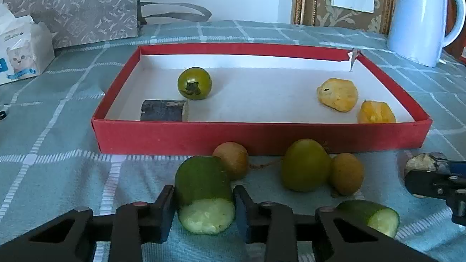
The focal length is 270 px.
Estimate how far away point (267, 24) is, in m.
0.612
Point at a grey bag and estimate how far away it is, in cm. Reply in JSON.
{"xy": [82, 11], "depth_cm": 43.8}
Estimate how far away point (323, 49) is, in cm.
35.1
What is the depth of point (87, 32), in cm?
44.8
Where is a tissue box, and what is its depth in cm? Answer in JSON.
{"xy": [21, 52], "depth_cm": 32.7}
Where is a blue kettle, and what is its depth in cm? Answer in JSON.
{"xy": [417, 34], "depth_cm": 45.2}
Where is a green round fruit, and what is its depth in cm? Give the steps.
Position in the image: (193, 84)
Edge pixels: (177, 83), (211, 83)
Size in pixels = 211 - 177 = 34 px
Real size: about 3.4 cm
Distance from the camera = focal length * real size / size in pixels = 270 * 3.4 / 34 = 27.0 cm
